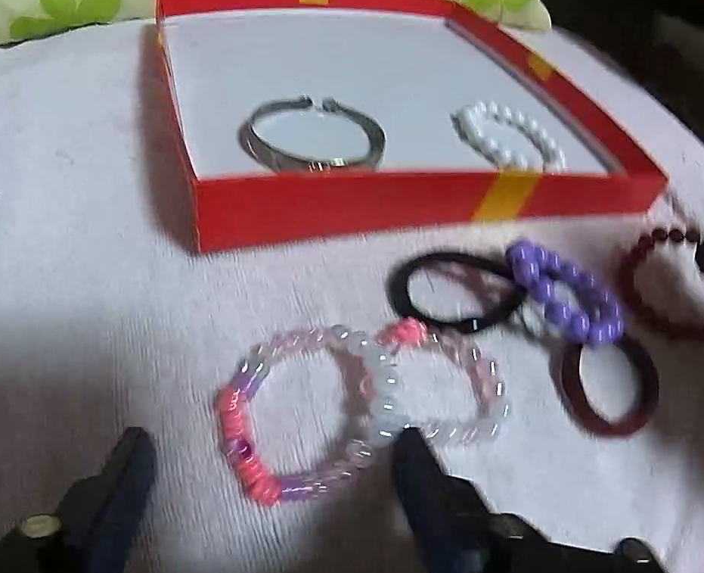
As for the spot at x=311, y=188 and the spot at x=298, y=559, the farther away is the spot at x=311, y=188.
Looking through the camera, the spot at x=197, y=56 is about 0.253 m away.
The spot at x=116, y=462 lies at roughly 0.086 m from the camera.
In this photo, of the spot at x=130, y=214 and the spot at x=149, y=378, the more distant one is the spot at x=130, y=214.
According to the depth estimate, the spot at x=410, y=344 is 0.150 m from the camera.
